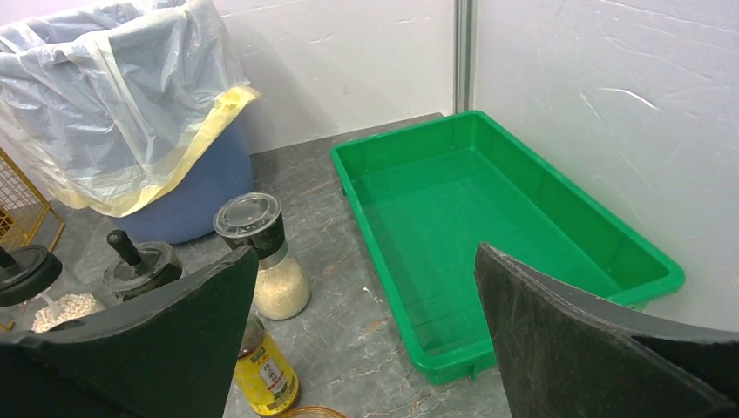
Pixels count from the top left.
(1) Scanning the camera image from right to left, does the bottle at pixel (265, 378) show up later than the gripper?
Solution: Yes
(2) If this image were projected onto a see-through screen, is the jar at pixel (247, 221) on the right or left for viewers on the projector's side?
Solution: Left
